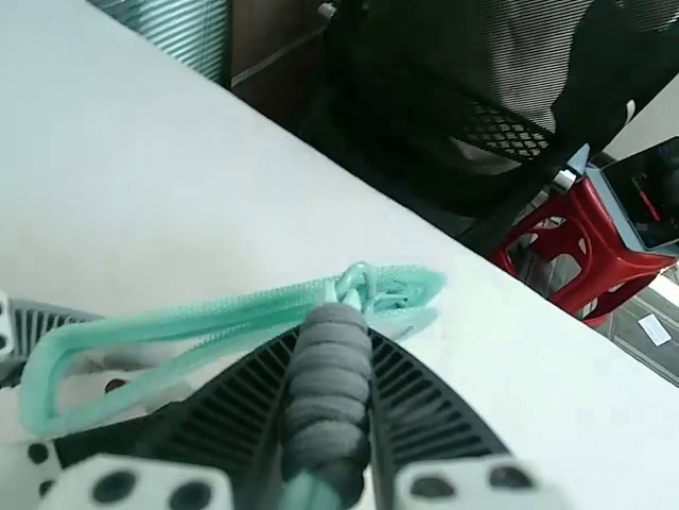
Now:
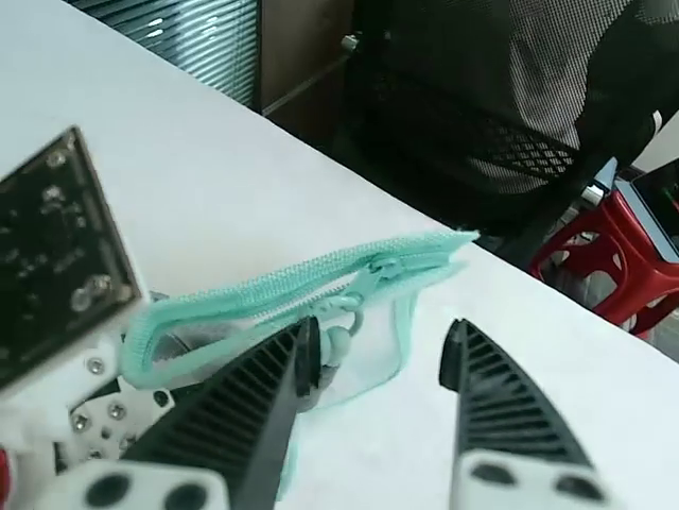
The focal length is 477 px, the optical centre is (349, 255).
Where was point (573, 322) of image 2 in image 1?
[538, 310]
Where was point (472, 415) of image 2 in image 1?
on the gripper
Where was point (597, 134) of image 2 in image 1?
[574, 119]
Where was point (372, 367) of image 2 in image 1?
hidden
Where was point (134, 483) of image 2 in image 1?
on the gripper
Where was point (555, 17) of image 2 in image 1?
out of view
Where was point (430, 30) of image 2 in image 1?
out of view
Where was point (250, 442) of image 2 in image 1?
on the gripper
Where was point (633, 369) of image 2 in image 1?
[594, 358]
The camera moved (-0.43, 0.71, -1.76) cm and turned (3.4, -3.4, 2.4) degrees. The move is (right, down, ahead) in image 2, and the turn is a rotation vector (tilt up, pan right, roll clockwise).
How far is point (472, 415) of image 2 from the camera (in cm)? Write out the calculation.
Match in image 1: it moves with the camera, so can't triangulate
Depth by eye ≈ 9.3 cm
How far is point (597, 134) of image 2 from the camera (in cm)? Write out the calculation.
Match in image 1: (574, 119)
Lens distortion: small
Corrected for the turn = (574, 119) rotated by (-3.4, 3.4, -2.4) degrees = (600, 136)
Parallax in x = 600 − 597 = 3 px, too small to triangulate
Depth by eye ≈ 70.3 cm
